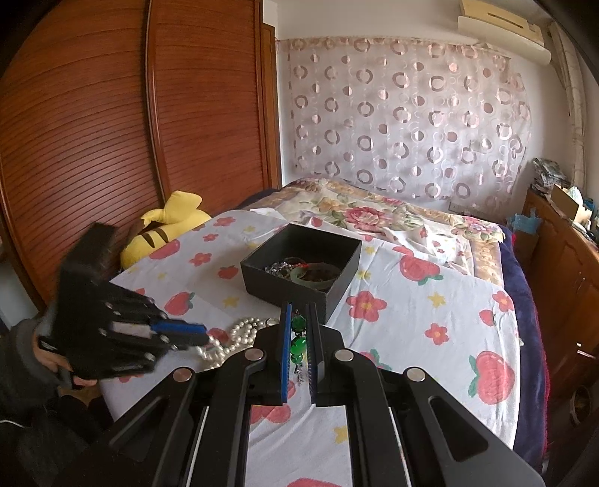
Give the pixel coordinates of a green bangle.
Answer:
[318,275]

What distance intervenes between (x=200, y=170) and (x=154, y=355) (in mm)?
1011

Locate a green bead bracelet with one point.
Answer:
(298, 343)

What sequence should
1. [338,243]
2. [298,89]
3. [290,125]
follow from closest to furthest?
[338,243] → [298,89] → [290,125]

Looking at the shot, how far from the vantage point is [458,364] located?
203mm

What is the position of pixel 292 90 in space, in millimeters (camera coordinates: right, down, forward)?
(-58, -1588, 1861)

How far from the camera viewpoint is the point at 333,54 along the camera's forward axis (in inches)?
58.63

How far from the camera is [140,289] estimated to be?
1.109 feet

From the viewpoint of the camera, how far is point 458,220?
41.98 inches

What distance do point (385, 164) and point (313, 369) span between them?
210.0 cm

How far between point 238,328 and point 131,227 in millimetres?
618

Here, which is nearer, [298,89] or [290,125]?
[298,89]

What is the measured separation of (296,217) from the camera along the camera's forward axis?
109.8 centimetres

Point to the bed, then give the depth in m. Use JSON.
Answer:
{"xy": [431, 336], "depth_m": 0.245}

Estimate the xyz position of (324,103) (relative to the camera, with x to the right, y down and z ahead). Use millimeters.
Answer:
(239, -1377, 1803)

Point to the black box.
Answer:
(299, 262)

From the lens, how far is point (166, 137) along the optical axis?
0.755 m

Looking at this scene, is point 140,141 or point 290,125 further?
point 290,125

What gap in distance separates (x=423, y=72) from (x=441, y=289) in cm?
193.0

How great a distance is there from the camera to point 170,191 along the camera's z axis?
86.0 centimetres

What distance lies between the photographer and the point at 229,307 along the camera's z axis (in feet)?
1.013
